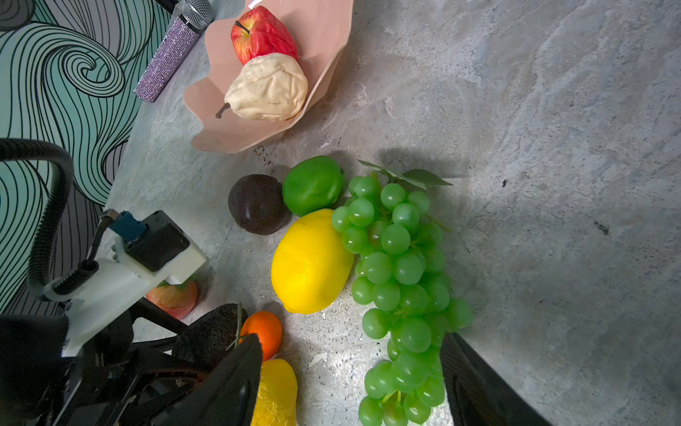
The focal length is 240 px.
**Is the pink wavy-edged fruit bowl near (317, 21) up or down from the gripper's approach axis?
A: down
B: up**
B

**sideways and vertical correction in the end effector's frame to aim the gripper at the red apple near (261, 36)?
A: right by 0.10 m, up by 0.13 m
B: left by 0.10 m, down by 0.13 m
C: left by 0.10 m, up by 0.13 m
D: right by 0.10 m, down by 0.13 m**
C

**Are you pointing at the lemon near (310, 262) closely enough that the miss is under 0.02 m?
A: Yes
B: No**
B

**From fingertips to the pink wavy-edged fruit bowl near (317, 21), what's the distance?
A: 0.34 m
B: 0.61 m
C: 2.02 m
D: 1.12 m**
A

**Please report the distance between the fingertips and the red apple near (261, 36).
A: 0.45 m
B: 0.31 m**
B

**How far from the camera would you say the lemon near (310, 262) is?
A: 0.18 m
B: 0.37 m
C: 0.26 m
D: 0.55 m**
A

